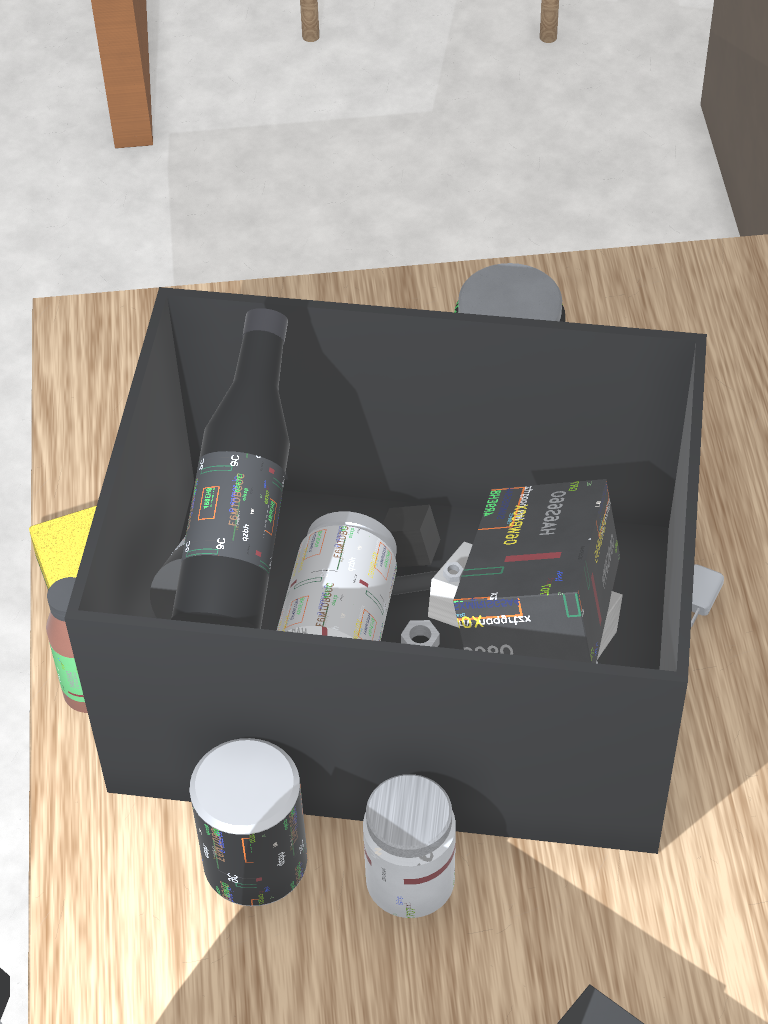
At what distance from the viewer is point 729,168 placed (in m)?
2.993

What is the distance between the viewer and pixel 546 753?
136.4 cm

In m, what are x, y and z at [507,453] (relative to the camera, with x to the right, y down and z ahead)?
(0.096, -0.045, 1.582)

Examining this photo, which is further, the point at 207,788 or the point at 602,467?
the point at 602,467

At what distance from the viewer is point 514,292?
1.599m

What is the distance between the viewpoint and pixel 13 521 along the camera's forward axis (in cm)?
267.1

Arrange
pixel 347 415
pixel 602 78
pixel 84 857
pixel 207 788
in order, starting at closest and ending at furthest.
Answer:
pixel 207 788
pixel 84 857
pixel 347 415
pixel 602 78

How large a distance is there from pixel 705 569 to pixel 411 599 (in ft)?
0.753

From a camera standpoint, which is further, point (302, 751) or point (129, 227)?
point (129, 227)

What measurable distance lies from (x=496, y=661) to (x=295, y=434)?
0.375m

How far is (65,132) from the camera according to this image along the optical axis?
3142 millimetres

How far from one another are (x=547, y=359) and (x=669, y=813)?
0.340 meters

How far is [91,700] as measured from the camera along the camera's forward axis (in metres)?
1.391

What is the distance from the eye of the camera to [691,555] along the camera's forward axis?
52.65 inches

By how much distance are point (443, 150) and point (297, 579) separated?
171.3cm

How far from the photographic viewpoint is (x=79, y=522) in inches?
62.86

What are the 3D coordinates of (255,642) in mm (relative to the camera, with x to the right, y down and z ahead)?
(-82, 84, 1307)
